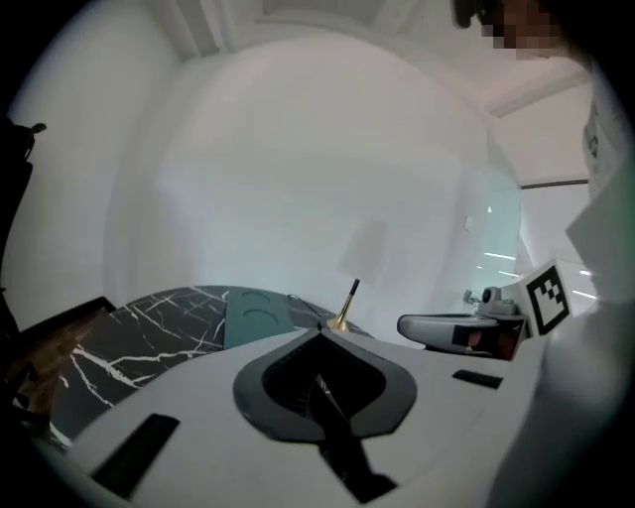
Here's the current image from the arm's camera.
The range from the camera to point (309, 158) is 577 millimeters.
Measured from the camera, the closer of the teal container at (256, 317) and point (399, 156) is the teal container at (256, 317).
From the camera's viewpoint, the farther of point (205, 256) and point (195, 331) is point (205, 256).
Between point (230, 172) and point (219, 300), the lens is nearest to point (219, 300).
